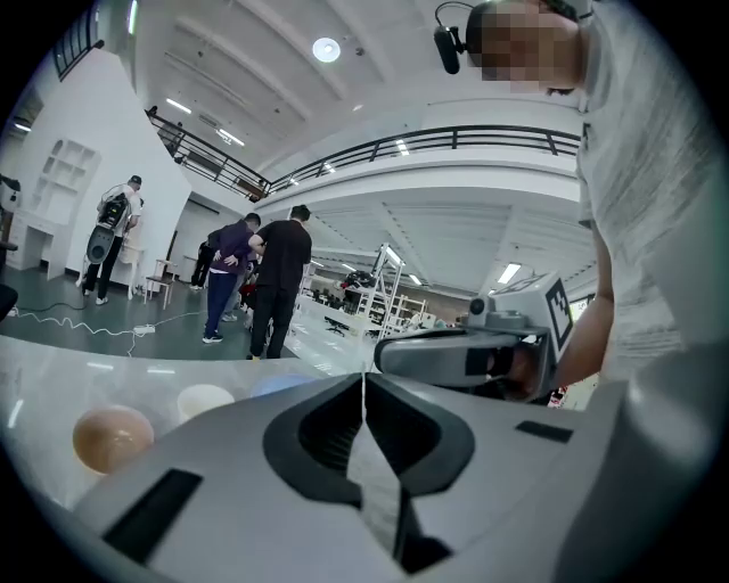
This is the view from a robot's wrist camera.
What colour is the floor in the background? The floor is a dark grey-green.
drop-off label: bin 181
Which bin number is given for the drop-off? The drop-off is bin 181.
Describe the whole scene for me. It's a big, bright indoor space with white walls, ceiling lights and a railed upper level. A person in a light top with a blurred face is close on the right beside a grey device with a black and white marker, and other people stand further back on the left. In the foreground, grey and black gripper jaws hold a thin pale object near a few bowls on a light table.
Roughly how far is the spot at pixel (341, 185) from the hall at pixel (279, 286) in the actual scene? Tell me briefly. It comes to 1.86 m.
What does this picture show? A fisheye view over gripper jaws holding a thin pale object, with a table, bowls and several people in a large white hall.
